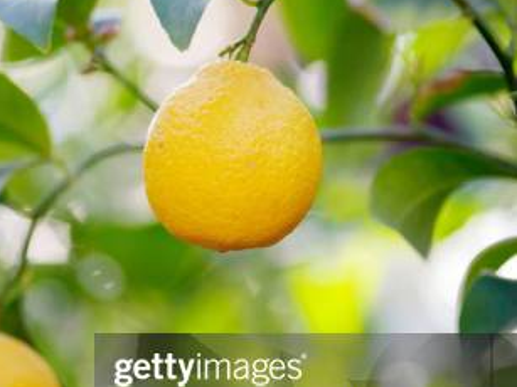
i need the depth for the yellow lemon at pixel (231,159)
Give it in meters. 0.68
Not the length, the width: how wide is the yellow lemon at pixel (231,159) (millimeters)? 67
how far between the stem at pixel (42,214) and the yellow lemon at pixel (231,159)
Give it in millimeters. 148
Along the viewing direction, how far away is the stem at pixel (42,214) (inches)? 32
